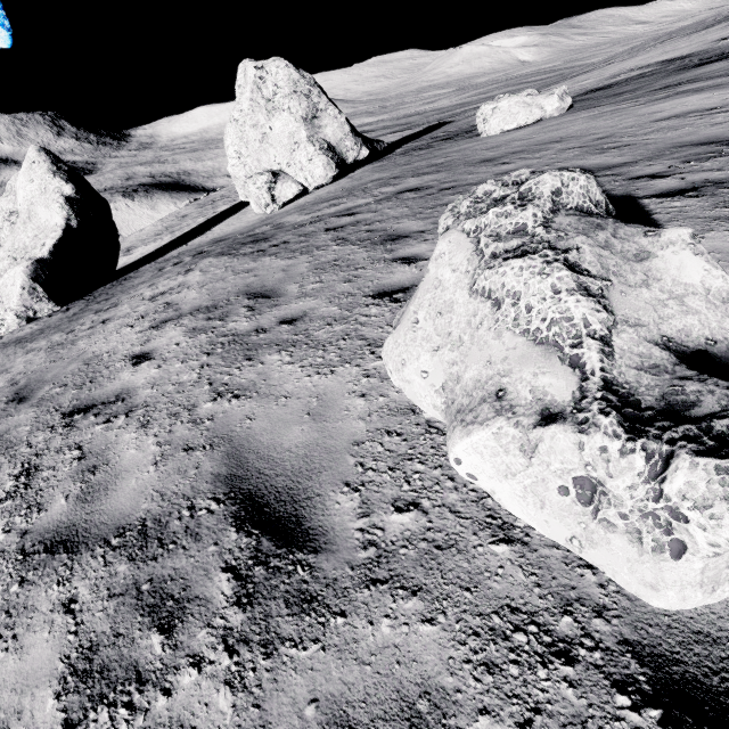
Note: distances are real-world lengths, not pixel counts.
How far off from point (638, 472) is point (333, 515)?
5.48 feet

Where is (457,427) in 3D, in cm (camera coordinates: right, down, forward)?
(54, 37, 212)

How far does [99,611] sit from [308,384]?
2.14m

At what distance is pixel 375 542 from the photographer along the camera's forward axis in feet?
7.02

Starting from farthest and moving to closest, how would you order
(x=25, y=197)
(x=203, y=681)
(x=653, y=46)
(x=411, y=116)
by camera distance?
(x=411, y=116), (x=653, y=46), (x=25, y=197), (x=203, y=681)

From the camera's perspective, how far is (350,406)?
10.3 ft

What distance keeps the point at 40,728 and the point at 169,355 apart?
375cm

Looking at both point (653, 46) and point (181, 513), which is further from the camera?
point (653, 46)

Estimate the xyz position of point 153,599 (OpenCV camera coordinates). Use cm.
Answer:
(-127, 142, 220)

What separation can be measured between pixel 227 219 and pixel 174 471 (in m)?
21.0

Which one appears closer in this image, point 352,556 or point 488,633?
point 488,633

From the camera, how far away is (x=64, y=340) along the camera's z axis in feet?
27.1

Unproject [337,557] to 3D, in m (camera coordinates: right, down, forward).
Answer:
(-0.16, 1.13, 2.13)

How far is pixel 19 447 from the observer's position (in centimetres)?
418

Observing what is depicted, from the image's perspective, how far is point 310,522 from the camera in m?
2.35

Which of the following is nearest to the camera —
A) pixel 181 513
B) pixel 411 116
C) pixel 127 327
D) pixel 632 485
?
pixel 632 485

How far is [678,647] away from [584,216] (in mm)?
2443

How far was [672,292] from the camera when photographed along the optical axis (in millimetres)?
2066

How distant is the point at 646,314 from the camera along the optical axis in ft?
6.50

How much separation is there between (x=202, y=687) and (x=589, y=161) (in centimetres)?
959

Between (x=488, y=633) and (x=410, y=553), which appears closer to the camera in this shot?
(x=488, y=633)

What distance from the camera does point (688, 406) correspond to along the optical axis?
5.05ft

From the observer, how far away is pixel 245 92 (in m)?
16.1
